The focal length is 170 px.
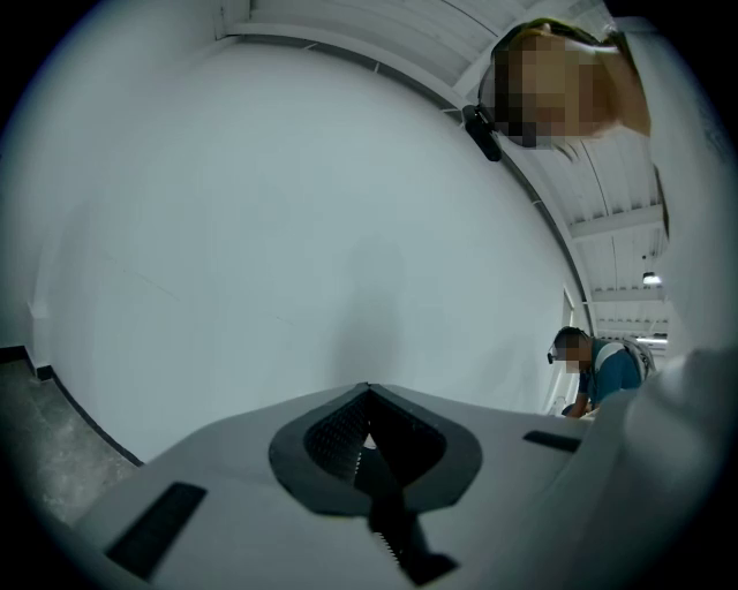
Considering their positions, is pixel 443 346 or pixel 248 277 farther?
pixel 443 346

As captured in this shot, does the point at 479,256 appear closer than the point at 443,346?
No

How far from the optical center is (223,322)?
1.413ft

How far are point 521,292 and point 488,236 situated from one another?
46.9 cm

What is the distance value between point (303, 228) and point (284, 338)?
35.5cm

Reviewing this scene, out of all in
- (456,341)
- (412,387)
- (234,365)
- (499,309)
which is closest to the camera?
(234,365)

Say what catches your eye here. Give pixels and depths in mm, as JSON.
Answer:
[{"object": "bare white wall", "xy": [231, 209], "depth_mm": 450}]

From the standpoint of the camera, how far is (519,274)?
0.939m

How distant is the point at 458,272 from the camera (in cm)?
73.7

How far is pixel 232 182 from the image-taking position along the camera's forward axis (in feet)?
1.473

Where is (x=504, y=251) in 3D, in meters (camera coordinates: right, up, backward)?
(0.838, 0.270, -0.891)

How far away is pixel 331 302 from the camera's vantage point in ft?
1.798

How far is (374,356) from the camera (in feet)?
1.901

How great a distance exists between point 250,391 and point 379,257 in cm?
62.0

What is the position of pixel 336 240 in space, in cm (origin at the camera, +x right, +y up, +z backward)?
(-10.7, 18.8, -56.7)

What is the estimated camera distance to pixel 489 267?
32.34 inches

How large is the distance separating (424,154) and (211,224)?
1.007m

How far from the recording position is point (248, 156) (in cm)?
46.7
